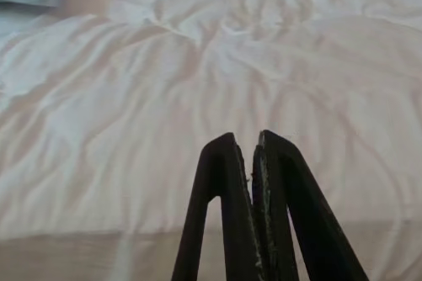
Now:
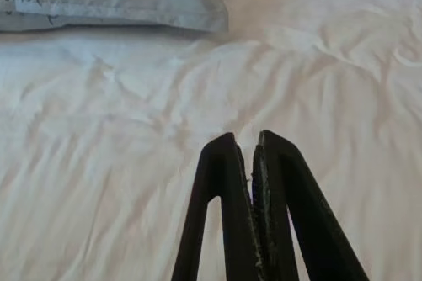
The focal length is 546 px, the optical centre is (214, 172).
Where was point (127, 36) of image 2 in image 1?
out of view
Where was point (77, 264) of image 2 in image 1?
out of view
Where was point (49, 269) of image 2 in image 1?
out of view
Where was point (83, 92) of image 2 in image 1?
out of view
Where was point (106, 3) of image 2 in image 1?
out of view
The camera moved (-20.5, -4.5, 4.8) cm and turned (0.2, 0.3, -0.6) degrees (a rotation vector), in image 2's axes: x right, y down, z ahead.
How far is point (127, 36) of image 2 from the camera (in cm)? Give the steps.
Same point in image 1: out of view, so can't triangulate
Depth by eye ≈ 65.0 cm
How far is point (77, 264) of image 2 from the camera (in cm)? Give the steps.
Same point in image 1: out of view, so can't triangulate
Depth by eye ≈ 43.8 cm
